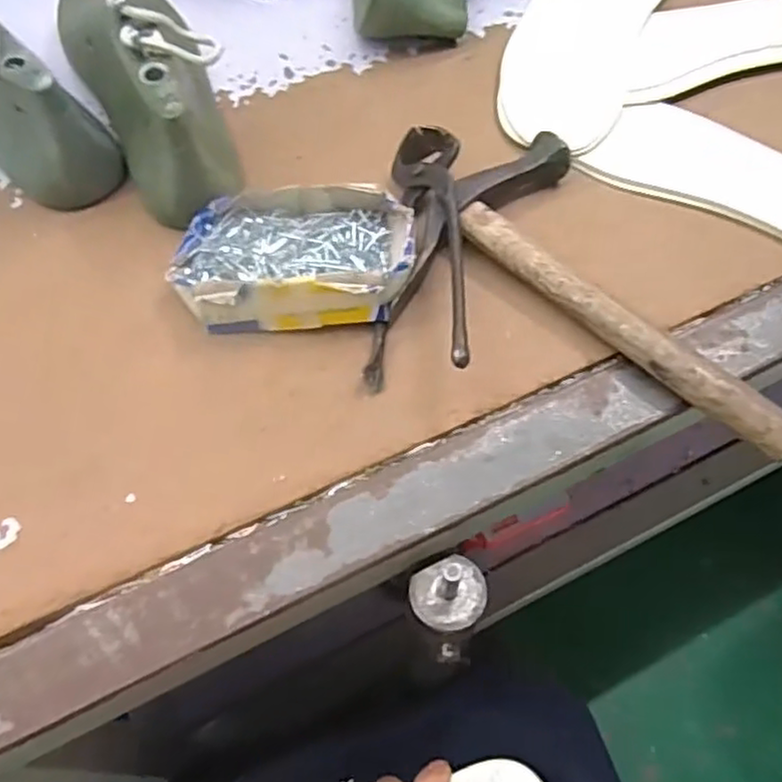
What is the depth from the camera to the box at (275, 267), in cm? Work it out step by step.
Edges: (168, 267), (415, 256)
Actual size across the line of sight ~ 13.9 cm
Size in pixels = sqrt((415 - 168)**2 + (267 - 256)**2) = 247 px
Focal length ~ 700 px
Distance from the camera = focal length * actual size / size in pixels = 700 * 13.9 / 247 = 39.4 cm
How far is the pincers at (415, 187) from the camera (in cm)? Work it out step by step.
Edges: (417, 125), (380, 390)
Actual size across the line of sight ~ 15.1 cm
Size in pixels = sqrt((417 - 380)**2 + (390 - 125)**2) = 268 px
Distance from the camera = focal length * actual size / size in pixels = 700 * 15.1 / 268 = 39.4 cm
